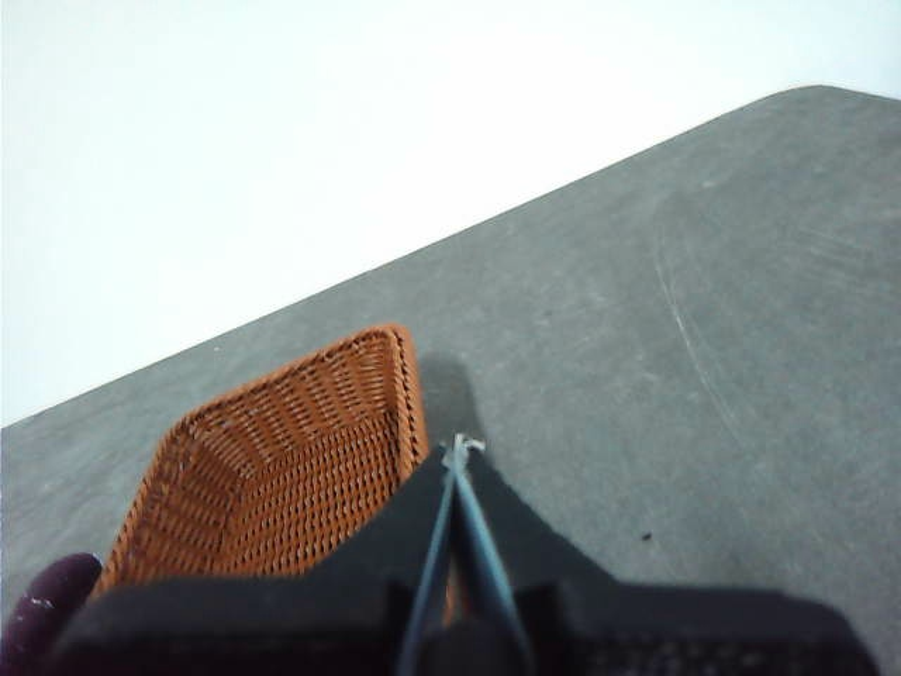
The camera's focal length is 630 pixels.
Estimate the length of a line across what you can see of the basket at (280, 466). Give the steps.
Physical size ≈ 18.2 cm
Opposite edges: (110, 555), (422, 407)
Size in the image = √((422 − 110)² + (555 − 407)²) = 345 px
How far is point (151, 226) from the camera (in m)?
0.723
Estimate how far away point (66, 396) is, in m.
0.802
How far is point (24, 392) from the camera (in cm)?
79.4
